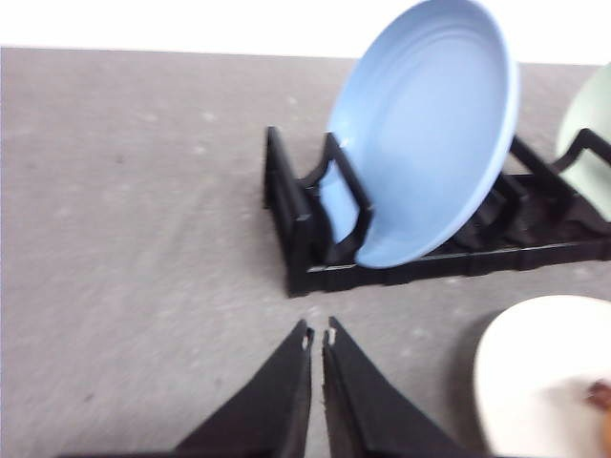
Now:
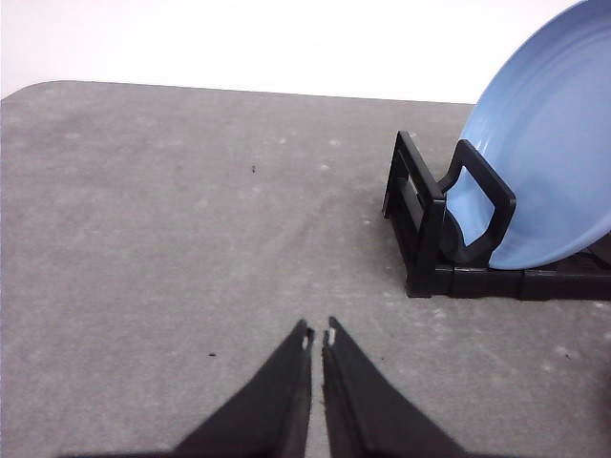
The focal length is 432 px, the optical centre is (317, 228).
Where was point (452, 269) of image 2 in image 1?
[323, 269]
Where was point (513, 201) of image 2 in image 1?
[370, 208]
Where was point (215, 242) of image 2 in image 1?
[81, 262]
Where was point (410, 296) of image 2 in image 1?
[288, 296]
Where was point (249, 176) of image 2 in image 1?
[115, 169]
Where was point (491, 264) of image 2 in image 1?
[357, 263]
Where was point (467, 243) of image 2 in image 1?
[337, 241]
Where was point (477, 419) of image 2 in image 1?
hidden
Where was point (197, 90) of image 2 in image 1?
[44, 51]
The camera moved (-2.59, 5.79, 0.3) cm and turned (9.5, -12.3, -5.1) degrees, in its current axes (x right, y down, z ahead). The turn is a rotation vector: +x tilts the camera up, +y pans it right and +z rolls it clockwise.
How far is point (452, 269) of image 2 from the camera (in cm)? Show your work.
Same point in image 1: (323, 269)
Lens distortion: small
Without the rotation = (323, 269) rotated by (-9.5, 12.3, 5.1) degrees = (412, 350)
Shift in y = 350 − 269 = 81 px
Pixels from centre = 350 − 228 = 122 px
Depth = (focal length × move down − pixels from centre × move ahead) / shift = (432 × 5.79 − 122 × 0.3) / 81 = (2501.28 − 36.6) / 81 = 2464.68 / 81 = 30.4 cm
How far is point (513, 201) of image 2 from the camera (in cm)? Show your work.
Same point in image 1: (370, 208)
Lens distortion: small
Without the rotation = (370, 208) rotated by (-9.5, 12.3, 5.1) degrees = (467, 290)
Shift in y = 290 − 201 = 89 px
Pixels from centre = 290 − 228 = 62 px
Depth = (focal length × move down − pixels from centre × move ahead) / shift = (432 × 5.79 − 62 × 0.3) / 89 = (2501.28 − 18.6) / 89 = 2482.68 / 89 = 27.9 cm
